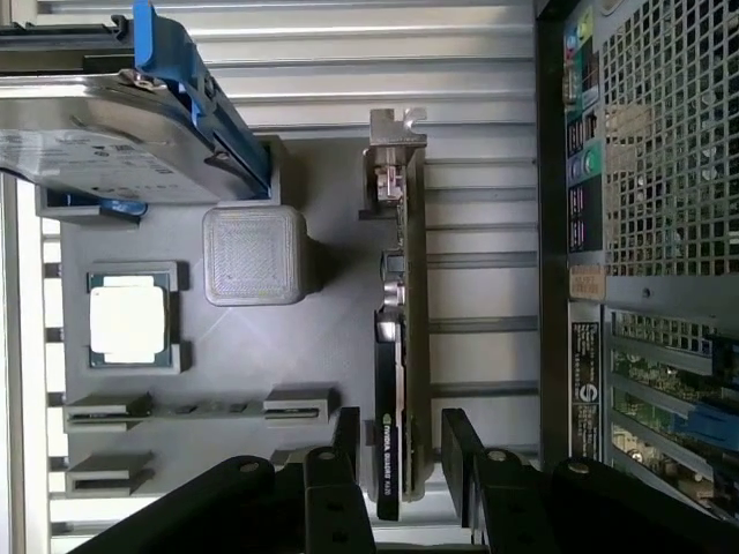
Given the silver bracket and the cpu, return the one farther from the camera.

the cpu

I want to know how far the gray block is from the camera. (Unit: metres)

0.131 metres

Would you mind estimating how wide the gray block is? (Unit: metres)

0.029 metres

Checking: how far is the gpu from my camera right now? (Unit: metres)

0.195 metres

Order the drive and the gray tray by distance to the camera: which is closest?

the drive

